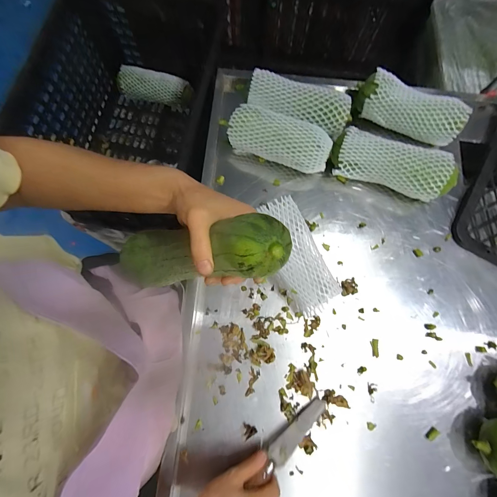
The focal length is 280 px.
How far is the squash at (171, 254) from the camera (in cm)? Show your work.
Opposite edges: (119, 257), (292, 242)
True size ≈ 17.8 cm
Size in pixels = √((292 - 119)² + (257 - 242)²) = 174 px
Distance = focal length · true size / size in pixels = 280 · 17.8 / 174 = 28.6 cm
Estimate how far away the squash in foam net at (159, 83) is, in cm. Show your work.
Opposite edges: (117, 79), (193, 94)
True size ≈ 21.9 cm
Size in pixels = √((193 - 117)² + (94 - 79)²) = 77 px
Distance = focal length · true size / size in pixels = 280 · 21.9 / 77 = 79.6 cm
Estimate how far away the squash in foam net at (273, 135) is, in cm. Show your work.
Opposite edges: (228, 123), (330, 153)
True size ≈ 19.5 cm
Size in pixels = √((330 - 228)² + (153 - 123)²) = 106 px
Distance = focal length · true size / size in pixels = 280 · 19.5 / 106 = 51.5 cm
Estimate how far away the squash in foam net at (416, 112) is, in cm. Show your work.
Opposite edges: (365, 82), (466, 124)
True size ≈ 20.4 cm
Size in pixels = √((466 - 365)² + (124 - 82)²) = 109 px
Distance = focal length · true size / size in pixels = 280 · 20.4 / 109 = 52.4 cm
